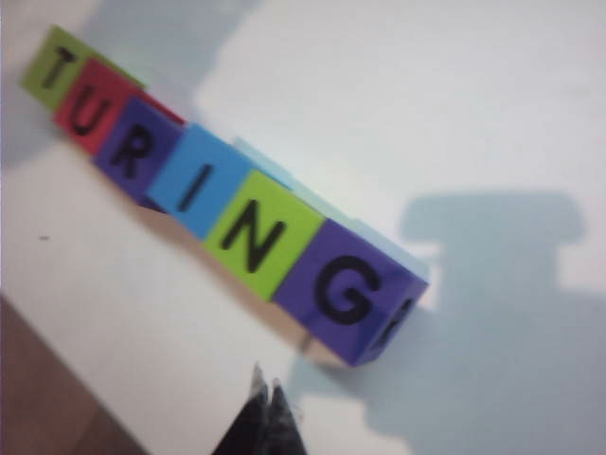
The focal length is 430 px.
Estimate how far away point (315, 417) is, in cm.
24.3
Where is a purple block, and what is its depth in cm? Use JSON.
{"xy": [352, 296], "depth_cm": 19.4}
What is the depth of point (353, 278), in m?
0.195
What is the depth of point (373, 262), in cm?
19.3
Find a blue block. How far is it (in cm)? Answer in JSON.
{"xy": [196, 184], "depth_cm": 23.6}
